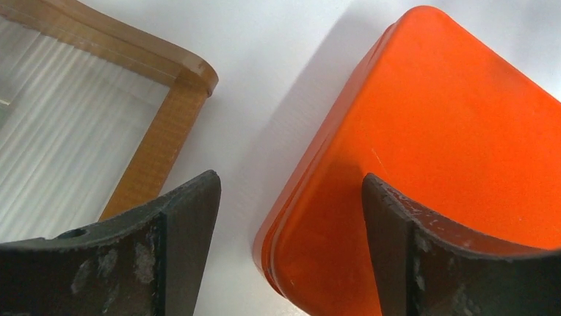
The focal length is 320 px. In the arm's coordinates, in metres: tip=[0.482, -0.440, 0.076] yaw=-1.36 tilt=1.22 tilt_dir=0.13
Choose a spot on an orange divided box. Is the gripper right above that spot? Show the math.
Orange divided box: pixel (442, 123)
Where the gripper would land: (273, 196)
Offset right in the picture ≈ 0.079 m
Offset up in the picture ≈ 0.032 m
Picture right, in the arm's axes = (cos(yaw), sin(yaw)) = (cos(-1.36), sin(-1.36)) = (0.209, -0.978)
Picture up, in the arm's axes = (-sin(yaw), cos(yaw)) = (0.978, 0.209)
Move = offset right × picture right + offset up × picture up = 0.079 × (0.209, -0.978) + 0.032 × (0.978, 0.209) = (0.048, -0.071) m
New position = tip + move = (0.482, -0.440) + (0.048, -0.071) = (0.530, -0.511) m
Length of the move = √(0.048² + (-0.071)²) = 0.086 m
Lined up (within 0.02 m)? 0.086 ≥ 0.02, so no
